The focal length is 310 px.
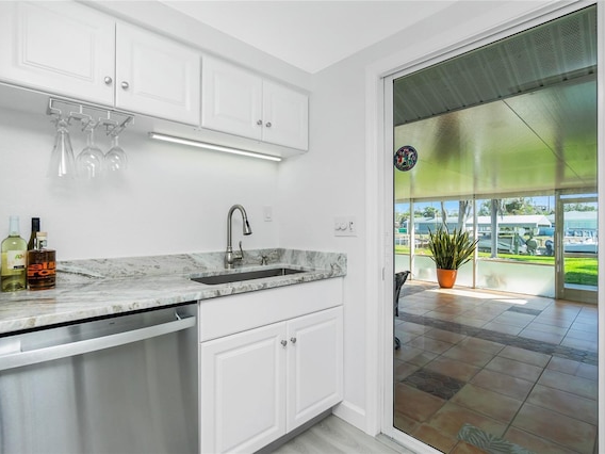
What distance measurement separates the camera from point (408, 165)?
1.84 meters

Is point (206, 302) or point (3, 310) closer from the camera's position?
point (3, 310)

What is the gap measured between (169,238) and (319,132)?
4.01 feet

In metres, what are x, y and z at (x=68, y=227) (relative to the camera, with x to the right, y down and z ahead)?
(-1.19, 0.00, 1.59)

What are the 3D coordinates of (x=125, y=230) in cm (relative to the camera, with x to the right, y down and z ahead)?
(-101, 2, 176)

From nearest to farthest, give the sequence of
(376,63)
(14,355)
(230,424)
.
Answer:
(14,355) → (230,424) → (376,63)

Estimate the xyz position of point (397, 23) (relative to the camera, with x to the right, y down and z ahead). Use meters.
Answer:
(0.54, -1.16, 1.76)

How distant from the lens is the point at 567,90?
129cm

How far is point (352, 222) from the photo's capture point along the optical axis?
1.97 metres

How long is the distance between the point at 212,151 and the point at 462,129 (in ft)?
5.15

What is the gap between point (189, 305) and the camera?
4.38 ft

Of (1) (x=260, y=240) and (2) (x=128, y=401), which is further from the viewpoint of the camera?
(1) (x=260, y=240)

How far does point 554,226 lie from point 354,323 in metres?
1.17

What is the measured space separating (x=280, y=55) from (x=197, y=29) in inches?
24.1

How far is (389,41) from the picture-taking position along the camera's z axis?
1.81 meters

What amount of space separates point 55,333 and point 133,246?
0.82m

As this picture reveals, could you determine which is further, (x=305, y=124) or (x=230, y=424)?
(x=305, y=124)

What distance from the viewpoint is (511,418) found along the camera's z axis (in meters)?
1.60

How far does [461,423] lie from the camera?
171 centimetres

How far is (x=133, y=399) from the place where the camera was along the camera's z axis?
1.19 meters

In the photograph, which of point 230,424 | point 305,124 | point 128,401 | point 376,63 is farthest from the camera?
point 305,124

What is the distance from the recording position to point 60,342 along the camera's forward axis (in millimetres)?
1020

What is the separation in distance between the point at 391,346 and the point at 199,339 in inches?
44.9
